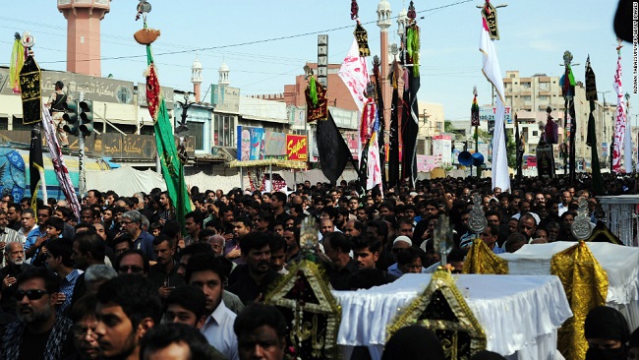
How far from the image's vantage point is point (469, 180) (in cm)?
3750

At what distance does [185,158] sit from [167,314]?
31.2 feet

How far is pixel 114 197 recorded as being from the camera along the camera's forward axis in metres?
20.2

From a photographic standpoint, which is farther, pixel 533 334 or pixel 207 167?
pixel 207 167

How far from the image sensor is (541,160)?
123 feet

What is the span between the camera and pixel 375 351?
5723 mm

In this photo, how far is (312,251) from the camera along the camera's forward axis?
531 centimetres

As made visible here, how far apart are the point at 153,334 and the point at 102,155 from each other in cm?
3612

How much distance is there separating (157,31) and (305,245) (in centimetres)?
930

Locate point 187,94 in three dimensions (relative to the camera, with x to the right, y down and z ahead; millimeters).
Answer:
(-3958, -2546, 30156)

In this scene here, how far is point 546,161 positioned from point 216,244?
2942 centimetres

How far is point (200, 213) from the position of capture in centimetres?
1252

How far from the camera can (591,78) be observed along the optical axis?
1091 inches

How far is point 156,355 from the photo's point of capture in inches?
147

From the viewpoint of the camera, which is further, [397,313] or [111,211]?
[111,211]

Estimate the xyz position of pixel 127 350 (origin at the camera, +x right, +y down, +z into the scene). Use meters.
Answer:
(-0.87, 0.77, 4.54)

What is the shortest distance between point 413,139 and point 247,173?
20.1 meters

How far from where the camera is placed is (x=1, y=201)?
17016 mm

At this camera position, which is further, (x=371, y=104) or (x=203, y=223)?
(x=371, y=104)

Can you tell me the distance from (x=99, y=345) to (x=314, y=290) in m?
1.17

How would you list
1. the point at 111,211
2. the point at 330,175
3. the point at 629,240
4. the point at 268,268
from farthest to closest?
the point at 330,175 → the point at 111,211 → the point at 629,240 → the point at 268,268

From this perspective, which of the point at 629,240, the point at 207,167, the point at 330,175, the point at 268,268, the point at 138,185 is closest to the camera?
the point at 268,268

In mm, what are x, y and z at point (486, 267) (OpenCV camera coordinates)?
(1339, 699, 8094)
